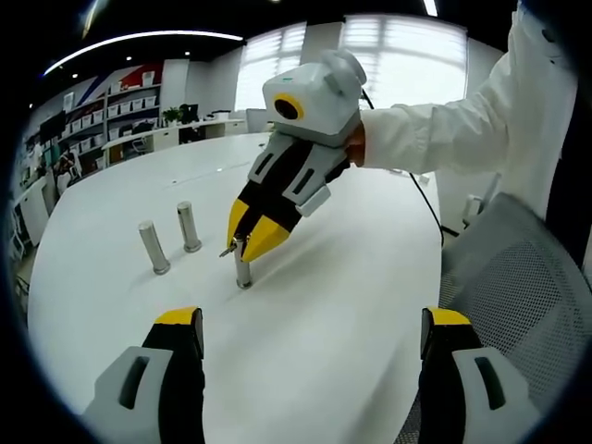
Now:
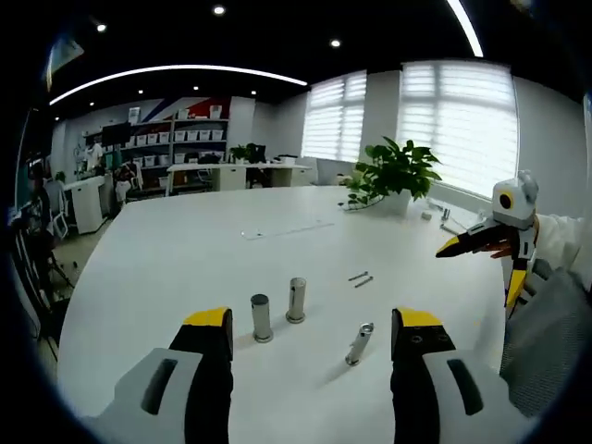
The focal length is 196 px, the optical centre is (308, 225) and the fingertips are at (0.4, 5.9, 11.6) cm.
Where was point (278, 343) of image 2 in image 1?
[176, 273]
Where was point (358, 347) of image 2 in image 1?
[240, 265]
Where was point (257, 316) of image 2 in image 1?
[149, 246]
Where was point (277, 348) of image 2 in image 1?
[174, 277]
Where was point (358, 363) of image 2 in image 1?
[251, 286]
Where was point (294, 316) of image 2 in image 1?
[190, 245]
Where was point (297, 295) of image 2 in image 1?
[186, 220]
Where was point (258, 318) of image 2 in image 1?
[150, 249]
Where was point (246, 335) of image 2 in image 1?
[149, 270]
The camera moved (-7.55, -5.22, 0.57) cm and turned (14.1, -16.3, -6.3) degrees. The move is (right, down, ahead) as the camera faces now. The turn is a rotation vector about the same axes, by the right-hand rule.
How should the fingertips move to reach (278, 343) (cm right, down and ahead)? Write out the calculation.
In image 1: (176, 273)
Lens distortion: too large to triangulate
Depth by eye: about 20.7 cm
Right of the camera: about -3.6 cm
Down from the camera: about 14.5 cm
From the fingertips = (right, down, depth) - fingertips = (-3.6, 14.5, 20.7) - (0.4, 5.9, 11.6) = (-4.0, 8.6, 9.1) cm
If I closed now, would that point be between the fingertips? no
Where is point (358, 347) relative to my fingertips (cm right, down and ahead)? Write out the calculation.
In image 1: (240, 265)
Lens distortion: too large to triangulate
Depth by eye: about 17.2 cm
Right of the camera: about 5.3 cm
Down from the camera: about 12.8 cm
From the fingertips = (right, down, depth) - fingertips = (5.3, 12.8, 17.2) - (0.4, 5.9, 11.6) = (4.9, 6.9, 5.6) cm
If I closed now, would that point be between the fingertips? no
